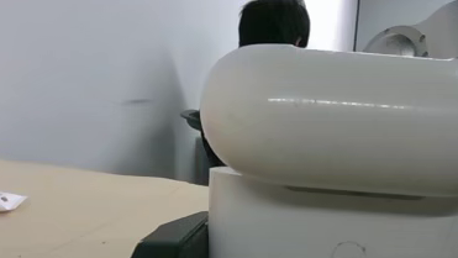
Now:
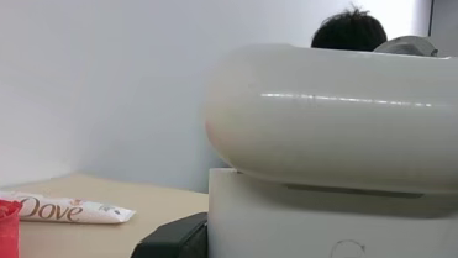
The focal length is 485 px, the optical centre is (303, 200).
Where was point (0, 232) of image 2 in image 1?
out of view
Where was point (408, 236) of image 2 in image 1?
moved
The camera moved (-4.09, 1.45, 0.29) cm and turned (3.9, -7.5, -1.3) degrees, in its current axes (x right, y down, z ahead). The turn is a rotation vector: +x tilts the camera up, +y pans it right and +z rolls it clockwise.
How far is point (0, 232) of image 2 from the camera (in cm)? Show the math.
In image 1: out of view, so can't triangulate
Depth ≈ 37.2 cm
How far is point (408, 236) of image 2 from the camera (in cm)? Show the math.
In image 1: it moved, so can't triangulate
Depth ≈ 8.5 cm
